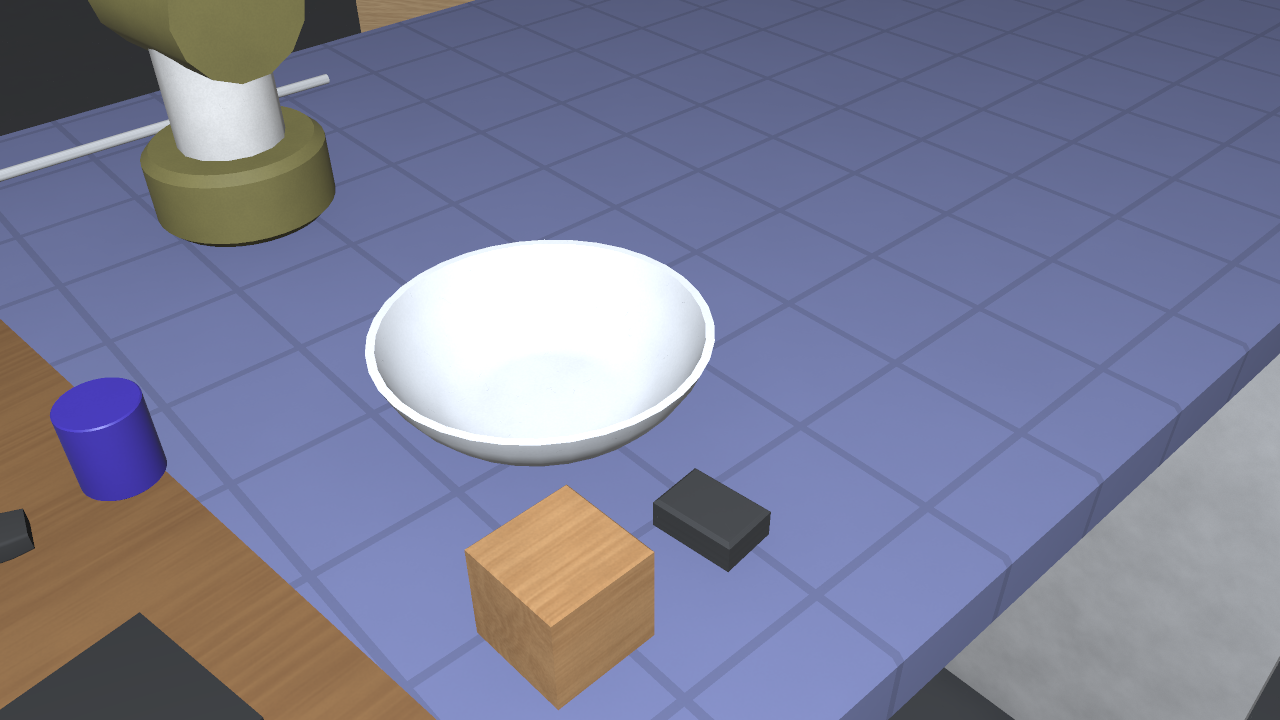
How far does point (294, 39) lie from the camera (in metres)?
0.450

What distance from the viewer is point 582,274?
1.356ft

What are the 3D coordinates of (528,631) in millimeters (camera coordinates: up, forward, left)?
(-69, 278, 28)

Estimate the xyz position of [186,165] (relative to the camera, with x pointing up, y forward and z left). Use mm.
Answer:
(82, 461, 192)

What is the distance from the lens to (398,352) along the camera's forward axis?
376mm

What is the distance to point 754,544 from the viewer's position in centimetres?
33.0

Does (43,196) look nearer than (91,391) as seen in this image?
No

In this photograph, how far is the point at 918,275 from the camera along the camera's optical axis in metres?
0.453

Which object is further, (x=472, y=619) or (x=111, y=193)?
(x=111, y=193)

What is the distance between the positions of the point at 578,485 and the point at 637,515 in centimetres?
2.4

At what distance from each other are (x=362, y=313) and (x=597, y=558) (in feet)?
0.638

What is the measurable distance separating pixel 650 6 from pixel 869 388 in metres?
0.405

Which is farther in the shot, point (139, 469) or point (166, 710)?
point (139, 469)

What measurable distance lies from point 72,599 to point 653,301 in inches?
8.29

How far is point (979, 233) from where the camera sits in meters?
0.479

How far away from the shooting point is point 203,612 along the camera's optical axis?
314 millimetres

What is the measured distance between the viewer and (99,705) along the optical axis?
0.280m
